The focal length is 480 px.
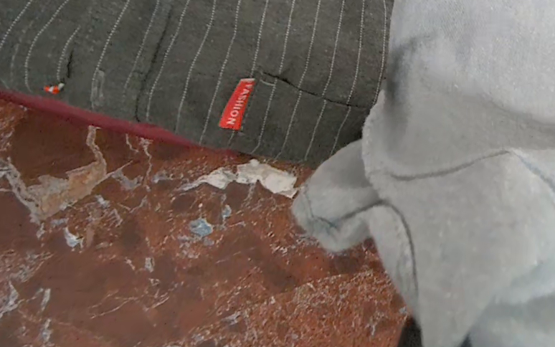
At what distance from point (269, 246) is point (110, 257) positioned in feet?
0.236

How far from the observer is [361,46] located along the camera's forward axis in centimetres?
22.7

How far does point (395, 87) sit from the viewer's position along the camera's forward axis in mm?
252

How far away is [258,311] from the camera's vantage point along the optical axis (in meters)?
0.262

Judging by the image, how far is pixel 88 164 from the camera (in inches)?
11.27

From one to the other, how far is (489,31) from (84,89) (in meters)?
0.205

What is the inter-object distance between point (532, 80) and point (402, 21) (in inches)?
3.36

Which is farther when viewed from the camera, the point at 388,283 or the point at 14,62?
the point at 388,283

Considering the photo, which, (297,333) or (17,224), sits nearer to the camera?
(297,333)

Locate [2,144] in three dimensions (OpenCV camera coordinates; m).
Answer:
(-0.125, -0.018, 0.293)

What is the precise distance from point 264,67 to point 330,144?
48mm

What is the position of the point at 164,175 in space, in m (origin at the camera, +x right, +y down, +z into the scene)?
(-0.052, -0.002, 0.280)

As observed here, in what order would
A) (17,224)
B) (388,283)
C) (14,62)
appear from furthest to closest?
(17,224) → (388,283) → (14,62)

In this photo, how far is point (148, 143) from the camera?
28.5 centimetres

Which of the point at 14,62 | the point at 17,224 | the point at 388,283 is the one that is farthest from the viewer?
the point at 17,224

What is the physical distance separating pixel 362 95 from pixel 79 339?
16.0cm

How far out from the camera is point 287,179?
0.272m

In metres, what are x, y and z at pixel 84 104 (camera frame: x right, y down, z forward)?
(-0.075, -0.029, 0.235)

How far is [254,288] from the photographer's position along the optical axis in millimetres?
264

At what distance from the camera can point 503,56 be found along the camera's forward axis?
260mm

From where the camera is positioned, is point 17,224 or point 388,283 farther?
point 17,224

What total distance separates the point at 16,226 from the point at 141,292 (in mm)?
65

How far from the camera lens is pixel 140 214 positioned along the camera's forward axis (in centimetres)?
27.8
